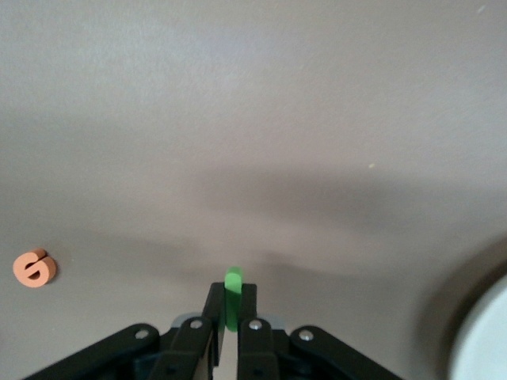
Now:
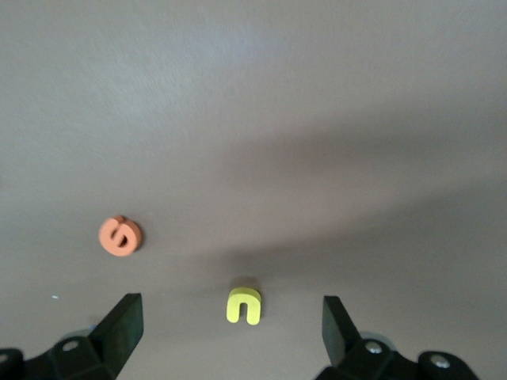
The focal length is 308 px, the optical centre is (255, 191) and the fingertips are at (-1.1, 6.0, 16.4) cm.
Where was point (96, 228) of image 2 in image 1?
[12, 257]
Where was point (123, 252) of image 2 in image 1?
[33, 284]
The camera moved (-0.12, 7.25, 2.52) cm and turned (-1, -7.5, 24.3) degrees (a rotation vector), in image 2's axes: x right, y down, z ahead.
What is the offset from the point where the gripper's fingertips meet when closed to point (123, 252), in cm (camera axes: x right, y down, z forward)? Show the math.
Same point in image 1: (33, 284)
Lens distortion: small
Without the rotation = (33, 284) rotated by (1, 7.5, -24.3) degrees = (140, 341)
Disparity in y = 341 - 252 = 89 px
Pixels from centre = 341 - 191 = 150 px
Depth = (focal length * move down - pixels from centre * move ahead) / disparity = (308 * 7.25 - 150 * 2.52) / 89 = (2233 - 378) / 89 = 1855 / 89 = 20.8 cm
Right of the camera = (x - centre x) * depth / focal length = (123 - 255) * 20.8 / 308 = -8.9 cm
Down from the camera = (y - centre y) * depth / focal length = (252 - 191) * 20.8 / 308 = 4.1 cm
Offset = (right, down, depth) - fingertips = (-8.9, 4.1, 20.8) - (-1.1, 6.0, 16.4) = (-7.8, -1.9, 4.4) cm
Would closing now pinch that exact spot? no
